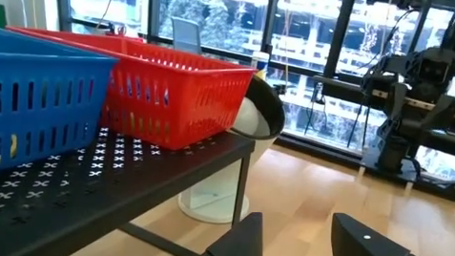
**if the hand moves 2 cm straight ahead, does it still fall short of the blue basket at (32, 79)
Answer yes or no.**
yes

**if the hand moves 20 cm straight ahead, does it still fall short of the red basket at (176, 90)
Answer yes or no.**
no

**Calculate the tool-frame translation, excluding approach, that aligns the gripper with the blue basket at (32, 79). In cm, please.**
The move is 12.2 cm to the left and 4.7 cm up.

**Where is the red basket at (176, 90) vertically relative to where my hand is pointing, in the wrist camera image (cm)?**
Move 3.8 cm up.

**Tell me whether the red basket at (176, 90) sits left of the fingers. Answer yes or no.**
yes

